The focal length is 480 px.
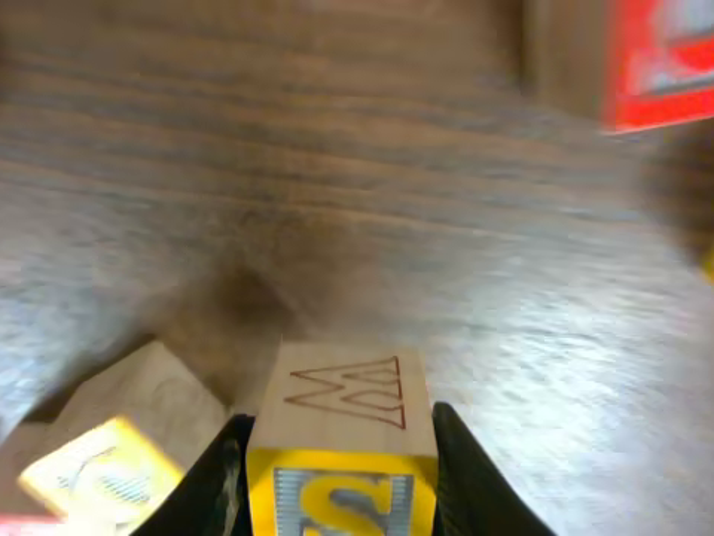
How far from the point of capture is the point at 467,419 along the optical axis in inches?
5.57

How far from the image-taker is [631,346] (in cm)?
13.4

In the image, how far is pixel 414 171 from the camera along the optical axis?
0.110 m

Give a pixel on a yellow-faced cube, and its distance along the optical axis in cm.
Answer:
(100, 477), 10.3 cm

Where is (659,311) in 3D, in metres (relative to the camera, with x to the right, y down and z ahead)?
(0.079, 0.012, 0.130)

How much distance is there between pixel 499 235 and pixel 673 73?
0.052 meters

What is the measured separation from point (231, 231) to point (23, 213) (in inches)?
1.89

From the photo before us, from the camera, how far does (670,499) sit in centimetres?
16.3

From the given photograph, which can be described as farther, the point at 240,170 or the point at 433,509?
the point at 240,170

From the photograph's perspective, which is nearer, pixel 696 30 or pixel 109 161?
pixel 696 30

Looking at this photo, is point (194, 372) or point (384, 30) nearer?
point (384, 30)

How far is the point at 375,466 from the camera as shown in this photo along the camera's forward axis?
0.241 ft

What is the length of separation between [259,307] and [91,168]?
5.0 cm

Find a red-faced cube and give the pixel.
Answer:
(702, 60)

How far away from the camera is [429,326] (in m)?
0.128

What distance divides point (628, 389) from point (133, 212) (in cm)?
14.1

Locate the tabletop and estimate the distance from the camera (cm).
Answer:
(345,179), 11.0 cm

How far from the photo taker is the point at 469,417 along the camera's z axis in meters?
0.141

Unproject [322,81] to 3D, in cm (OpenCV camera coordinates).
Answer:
(-0.7, -3.9, 10.0)

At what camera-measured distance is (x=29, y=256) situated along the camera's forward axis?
0.364ft
